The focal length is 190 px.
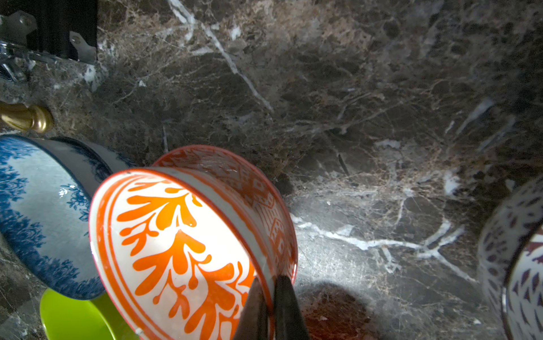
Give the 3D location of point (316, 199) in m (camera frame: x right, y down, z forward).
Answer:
(0.039, 0.019, 0.155)

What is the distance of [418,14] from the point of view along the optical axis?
0.117 m

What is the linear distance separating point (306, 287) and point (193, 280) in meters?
0.098

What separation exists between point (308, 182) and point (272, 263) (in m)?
0.082

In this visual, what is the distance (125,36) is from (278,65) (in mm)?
148

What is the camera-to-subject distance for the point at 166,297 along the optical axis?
0.436 ft

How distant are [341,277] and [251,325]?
124 mm

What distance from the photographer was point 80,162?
123mm

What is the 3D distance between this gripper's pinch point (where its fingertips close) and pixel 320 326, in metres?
0.124

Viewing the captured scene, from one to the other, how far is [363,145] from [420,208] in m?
0.058

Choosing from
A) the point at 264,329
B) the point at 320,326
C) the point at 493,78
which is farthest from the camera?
the point at 320,326

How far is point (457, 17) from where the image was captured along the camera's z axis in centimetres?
11.2

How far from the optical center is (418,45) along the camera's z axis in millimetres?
120

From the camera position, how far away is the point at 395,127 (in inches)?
5.16

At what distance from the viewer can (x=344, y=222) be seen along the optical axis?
15.2 cm

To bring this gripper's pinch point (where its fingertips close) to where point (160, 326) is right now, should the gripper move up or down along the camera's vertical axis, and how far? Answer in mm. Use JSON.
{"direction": "down", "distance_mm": 42}

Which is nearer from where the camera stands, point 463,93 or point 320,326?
point 463,93

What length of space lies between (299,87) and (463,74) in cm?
10.0

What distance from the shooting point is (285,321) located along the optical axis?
6.5 cm

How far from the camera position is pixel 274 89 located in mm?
148

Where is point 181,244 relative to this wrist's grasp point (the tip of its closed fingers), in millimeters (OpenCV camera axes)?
(-66, -2, 47)

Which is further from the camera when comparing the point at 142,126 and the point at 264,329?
the point at 142,126

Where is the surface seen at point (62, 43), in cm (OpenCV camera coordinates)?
(-17.4, -10.3, 16.1)

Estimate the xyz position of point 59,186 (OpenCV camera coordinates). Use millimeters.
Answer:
(-187, 10, 170)

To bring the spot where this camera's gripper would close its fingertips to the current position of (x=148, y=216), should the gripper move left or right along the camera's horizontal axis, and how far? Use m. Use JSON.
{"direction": "left", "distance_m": 0.080}

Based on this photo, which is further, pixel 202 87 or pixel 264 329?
pixel 202 87

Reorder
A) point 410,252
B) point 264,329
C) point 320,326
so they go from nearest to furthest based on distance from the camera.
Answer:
point 264,329 < point 410,252 < point 320,326
